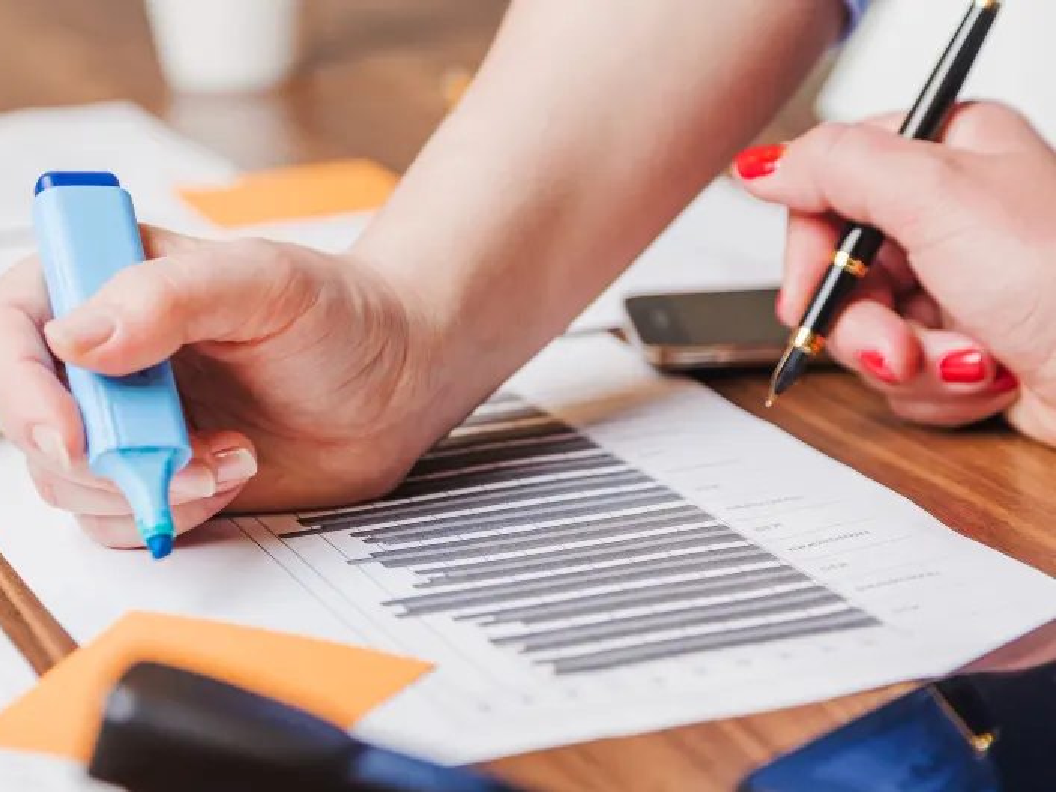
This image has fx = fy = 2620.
**The blue highlighter marker at (111,403) length?
Options: 0.195 m | 0.104 m**
0.104 m

**Let me know whether the blue highlighter marker at (111,403) exceeds 0.01 m in width.
Options: Yes | No**
Yes

**Depth comparison between the black smartphone at (708,329) and the blue highlighter marker at (111,403): which is farther?
Options: the black smartphone | the blue highlighter marker**
the black smartphone

